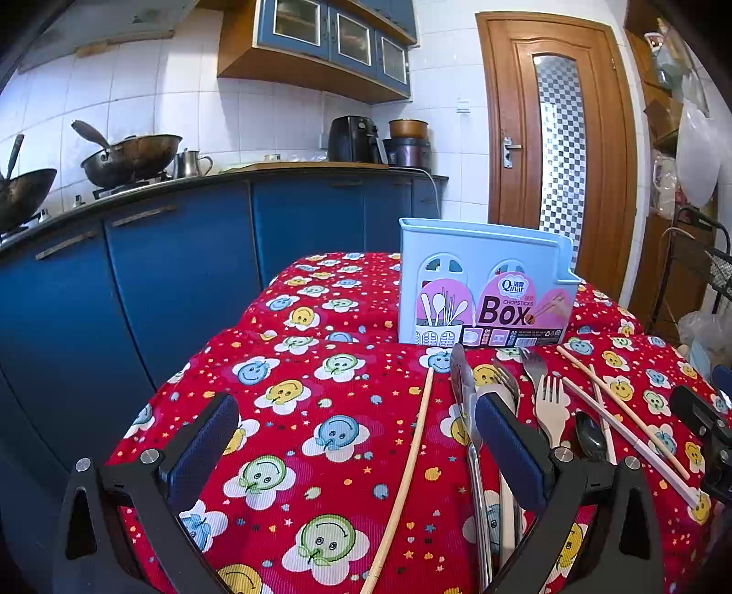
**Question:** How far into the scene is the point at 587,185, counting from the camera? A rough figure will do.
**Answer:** 99 centimeters

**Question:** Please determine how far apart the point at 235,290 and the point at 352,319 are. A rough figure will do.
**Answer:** 49 centimeters

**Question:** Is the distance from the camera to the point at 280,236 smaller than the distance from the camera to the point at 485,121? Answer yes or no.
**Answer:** yes

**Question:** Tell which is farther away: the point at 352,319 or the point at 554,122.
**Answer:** the point at 554,122

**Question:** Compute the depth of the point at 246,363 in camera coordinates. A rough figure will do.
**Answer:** 23 centimeters

